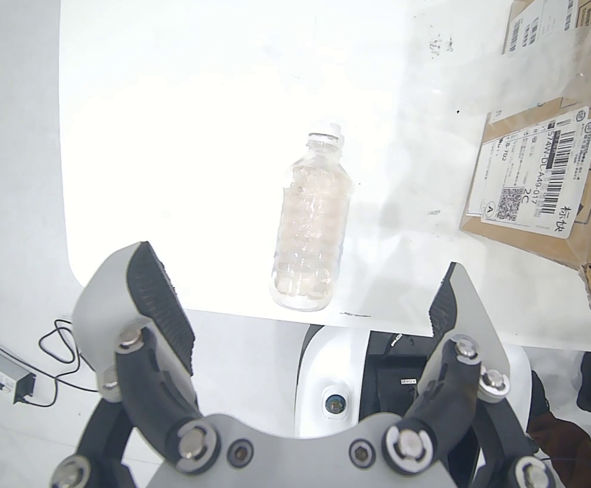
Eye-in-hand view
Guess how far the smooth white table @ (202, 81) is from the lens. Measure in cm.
30.4

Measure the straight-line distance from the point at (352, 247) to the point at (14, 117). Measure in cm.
131.1

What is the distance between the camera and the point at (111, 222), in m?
0.342

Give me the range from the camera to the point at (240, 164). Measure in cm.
31.7

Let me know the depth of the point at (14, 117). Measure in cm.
96.6

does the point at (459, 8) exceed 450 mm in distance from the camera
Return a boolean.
False

